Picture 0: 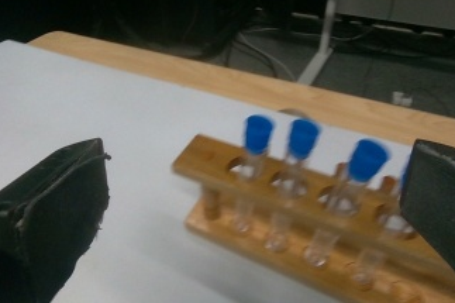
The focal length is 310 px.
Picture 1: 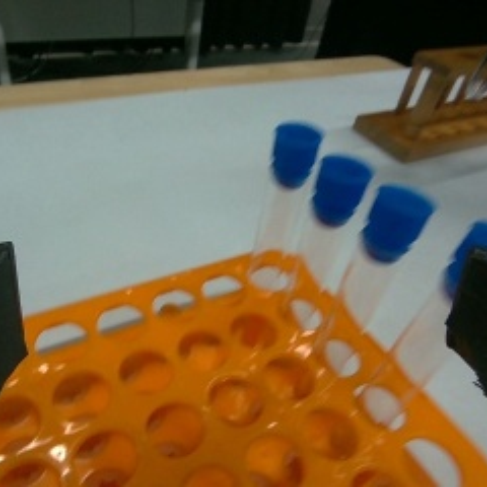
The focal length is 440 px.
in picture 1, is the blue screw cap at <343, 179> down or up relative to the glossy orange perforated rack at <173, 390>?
up
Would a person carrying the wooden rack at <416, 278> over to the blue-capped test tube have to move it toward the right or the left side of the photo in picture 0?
left
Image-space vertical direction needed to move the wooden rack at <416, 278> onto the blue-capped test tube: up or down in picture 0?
up
